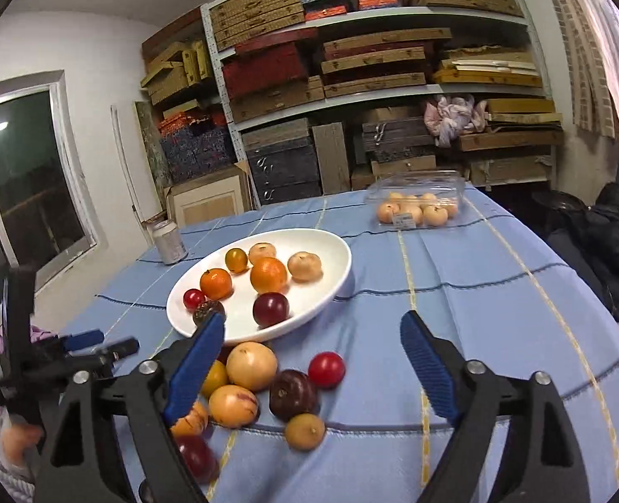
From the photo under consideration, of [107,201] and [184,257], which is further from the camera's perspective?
[107,201]

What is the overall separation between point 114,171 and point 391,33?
1765 mm

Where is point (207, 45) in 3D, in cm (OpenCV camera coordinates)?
(-64.7, -128.6, 114.9)

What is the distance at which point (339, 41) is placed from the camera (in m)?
1.038

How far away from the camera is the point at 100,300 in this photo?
426 millimetres

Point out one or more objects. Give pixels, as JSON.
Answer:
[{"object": "white oval plate", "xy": [337, 283]}]

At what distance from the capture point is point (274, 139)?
134.1 cm

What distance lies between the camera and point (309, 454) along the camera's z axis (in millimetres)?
143

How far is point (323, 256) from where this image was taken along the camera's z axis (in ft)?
1.220

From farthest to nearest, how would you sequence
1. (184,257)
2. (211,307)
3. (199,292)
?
(184,257)
(199,292)
(211,307)

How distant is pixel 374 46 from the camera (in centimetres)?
100.8

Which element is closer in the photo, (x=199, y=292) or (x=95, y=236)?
(x=199, y=292)

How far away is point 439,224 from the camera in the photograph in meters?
0.393

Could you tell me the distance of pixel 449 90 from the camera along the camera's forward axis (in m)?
0.993

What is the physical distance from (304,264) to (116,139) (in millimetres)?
1618

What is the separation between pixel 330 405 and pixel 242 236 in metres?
0.452

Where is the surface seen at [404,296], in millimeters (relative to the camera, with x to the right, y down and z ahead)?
(107, 51, 277)

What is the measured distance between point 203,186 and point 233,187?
216 mm
